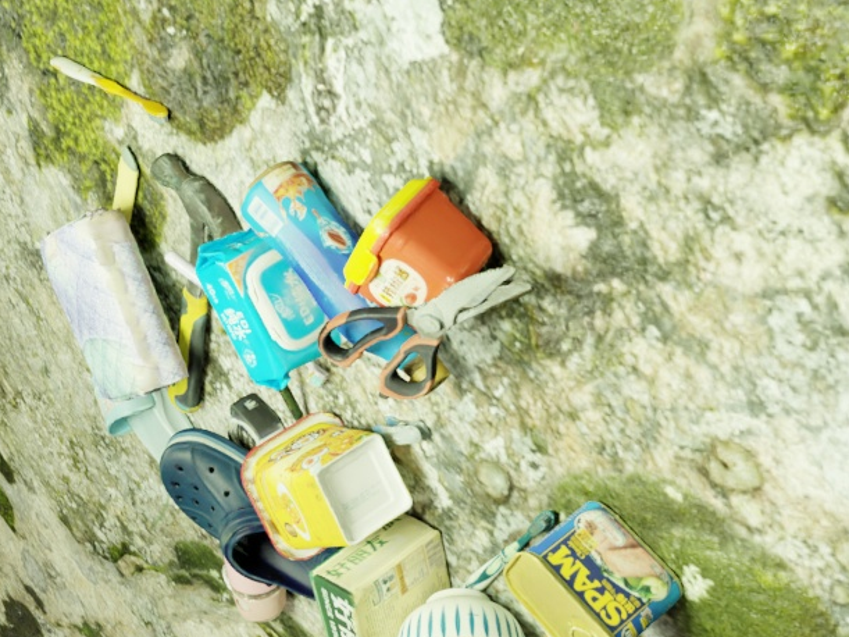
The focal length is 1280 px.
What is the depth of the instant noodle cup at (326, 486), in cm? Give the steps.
Edge pixels: (258, 516), (388, 448)
Real size parallel to the image plane ≈ 13.1 cm
Apparent size = √((388 − 258)² + (516 − 448)²) = 147 px
Depth = focal length × real size ÷ apparent size = 1280 × 13.1 ÷ 147 = 114.1 cm
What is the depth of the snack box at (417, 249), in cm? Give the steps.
Edge pixels: (347, 288), (449, 198)
Real size parallel to the image plane ≈ 9.9 cm
Apparent size = √((449 − 347)² + (288 − 198)²) = 136 px
Depth = focal length × real size ÷ apparent size = 1280 × 9.9 ÷ 136 = 93.2 cm
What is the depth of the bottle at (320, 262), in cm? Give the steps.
Edge pixels: (253, 181), (420, 397)
Real size parallel to the image plane ≈ 21.7 cm
Apparent size = √((420 − 253)² + (397 − 181)²) = 273 px
Depth = focal length × real size ÷ apparent size = 1280 × 21.7 ÷ 273 = 101.7 cm
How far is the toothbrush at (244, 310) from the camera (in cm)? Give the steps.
Edge pixels: (164, 250), (318, 358)
Real size parallel to the image plane ≈ 17.3 cm
Apparent size = √((318 − 164)² + (358 − 250)²) = 188 px
Depth = focal length × real size ÷ apparent size = 1280 × 17.3 ÷ 188 = 117.8 cm
